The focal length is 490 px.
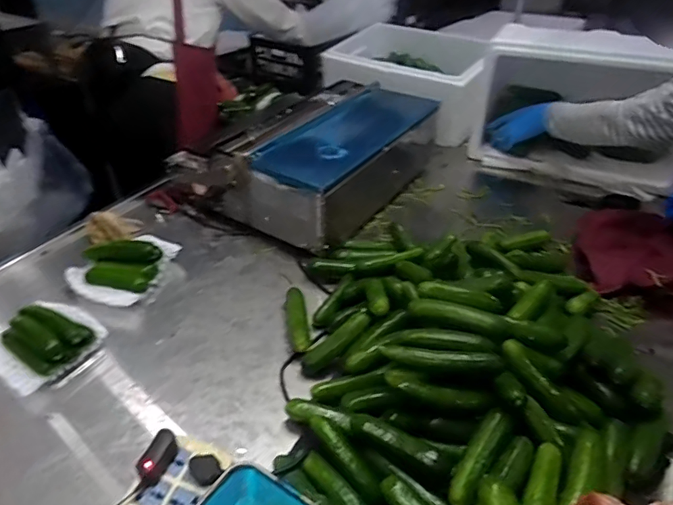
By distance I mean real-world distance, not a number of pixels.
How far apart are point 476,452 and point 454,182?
0.743 metres

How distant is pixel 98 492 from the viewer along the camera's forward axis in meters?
0.581

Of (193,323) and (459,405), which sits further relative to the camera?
(193,323)

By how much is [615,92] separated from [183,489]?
118.7cm

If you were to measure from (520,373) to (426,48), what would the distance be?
106.3 cm

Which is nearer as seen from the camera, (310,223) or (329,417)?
(329,417)

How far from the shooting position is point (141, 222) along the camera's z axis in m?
0.987

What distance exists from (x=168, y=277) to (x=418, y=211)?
54.9cm

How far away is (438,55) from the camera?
139.4 centimetres

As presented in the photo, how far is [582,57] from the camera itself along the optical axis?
101.5cm

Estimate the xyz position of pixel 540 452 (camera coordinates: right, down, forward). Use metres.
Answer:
(0.228, 0.224, 0.573)

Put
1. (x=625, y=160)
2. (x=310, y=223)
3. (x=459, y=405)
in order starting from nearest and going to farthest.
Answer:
(x=459, y=405)
(x=310, y=223)
(x=625, y=160)

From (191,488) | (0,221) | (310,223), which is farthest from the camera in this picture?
(0,221)

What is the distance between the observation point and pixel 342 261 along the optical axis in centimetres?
90.0

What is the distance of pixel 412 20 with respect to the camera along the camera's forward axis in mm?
2034

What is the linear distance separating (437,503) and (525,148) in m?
0.911

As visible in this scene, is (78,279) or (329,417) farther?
(78,279)

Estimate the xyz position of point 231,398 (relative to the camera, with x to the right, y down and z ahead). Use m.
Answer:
(-0.149, 0.206, 0.697)

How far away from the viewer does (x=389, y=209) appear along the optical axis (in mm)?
1091

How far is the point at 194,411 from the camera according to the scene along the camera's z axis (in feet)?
2.223

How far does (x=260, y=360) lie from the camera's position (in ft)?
2.450

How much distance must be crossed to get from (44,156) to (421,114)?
58.48 inches

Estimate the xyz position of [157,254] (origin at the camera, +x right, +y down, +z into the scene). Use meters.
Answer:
(-0.322, 0.003, 0.869)
